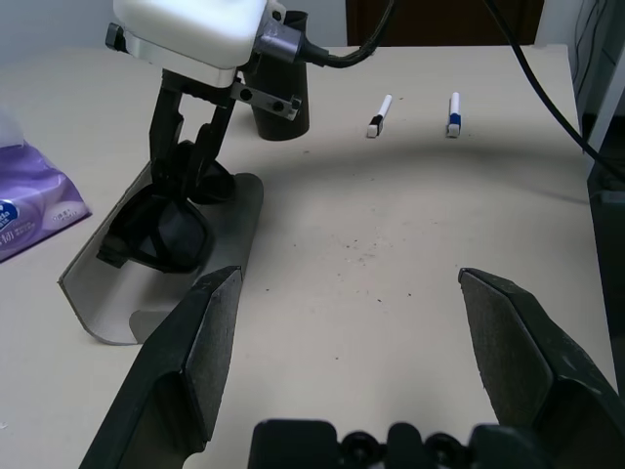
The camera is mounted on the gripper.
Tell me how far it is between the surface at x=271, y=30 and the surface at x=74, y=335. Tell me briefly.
The straight-line distance between the surface at x=271, y=30 and the surface at x=74, y=335 is 211 mm.
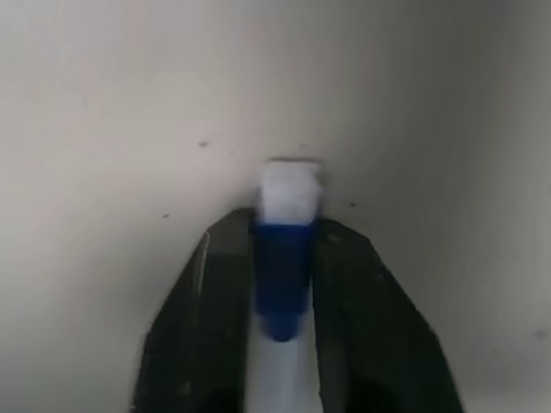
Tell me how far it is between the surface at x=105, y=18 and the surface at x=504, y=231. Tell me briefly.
The straight-line distance between the surface at x=105, y=18 and the surface at x=504, y=231 is 87 mm.
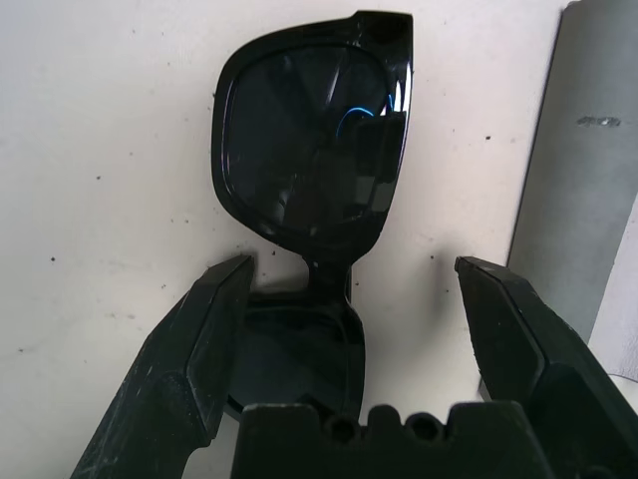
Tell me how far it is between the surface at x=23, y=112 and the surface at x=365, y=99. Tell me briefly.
The straight-line distance between the surface at x=23, y=112 and the surface at x=365, y=99 is 87 mm.
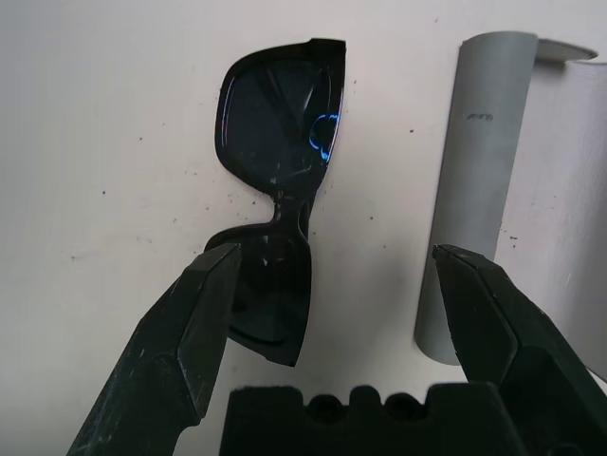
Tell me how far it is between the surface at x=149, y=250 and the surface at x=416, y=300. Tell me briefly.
The straight-line distance between the surface at x=149, y=250 and the surface at x=416, y=300 is 131 mm.
